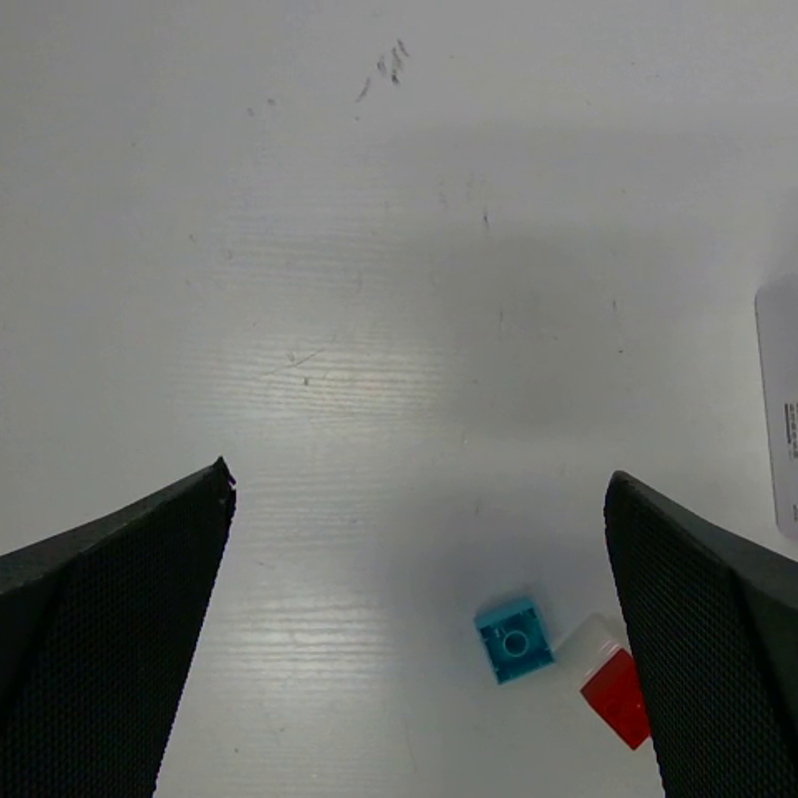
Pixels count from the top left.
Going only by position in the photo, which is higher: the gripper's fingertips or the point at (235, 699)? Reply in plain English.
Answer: In the photo, the gripper's fingertips appear higher than the point at (235, 699).
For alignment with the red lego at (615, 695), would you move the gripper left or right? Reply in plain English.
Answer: The side of the gripper that the red lego at (615, 695) is on is the right.
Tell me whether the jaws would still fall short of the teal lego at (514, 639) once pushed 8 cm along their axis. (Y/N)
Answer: N
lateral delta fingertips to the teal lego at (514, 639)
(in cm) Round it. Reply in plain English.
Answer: The horizontal offset in the image from the tool tip to the teal lego at (514, 639) is 4 cm right.
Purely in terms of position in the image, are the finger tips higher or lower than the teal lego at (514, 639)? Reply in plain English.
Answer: In the image, the finger tips appear higher than the teal lego at (514, 639).
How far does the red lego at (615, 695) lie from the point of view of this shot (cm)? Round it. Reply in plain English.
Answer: The camera is separated from the red lego at (615, 695) by 32 cm.
